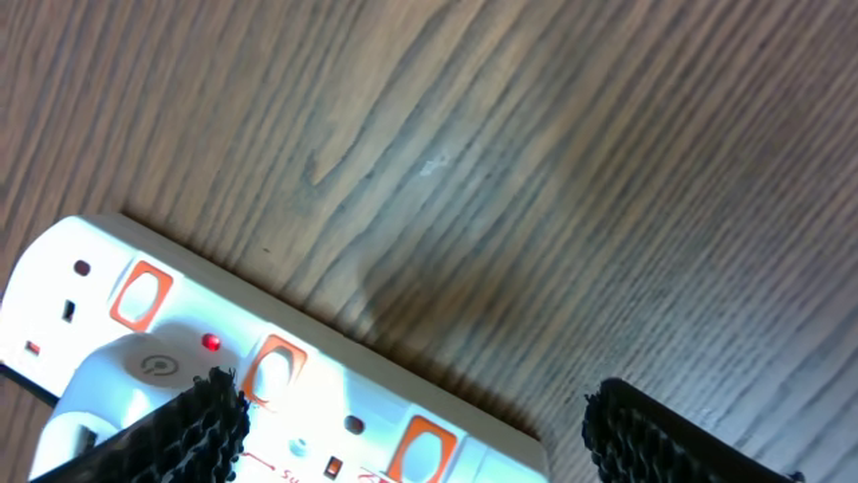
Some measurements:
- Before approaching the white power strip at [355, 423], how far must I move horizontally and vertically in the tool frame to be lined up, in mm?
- Left 21 millimetres, down 37 millimetres.
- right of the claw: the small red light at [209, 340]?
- No.
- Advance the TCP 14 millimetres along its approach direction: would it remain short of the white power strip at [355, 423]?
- Yes.
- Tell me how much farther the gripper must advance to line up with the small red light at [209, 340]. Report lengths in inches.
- 1.7 inches.
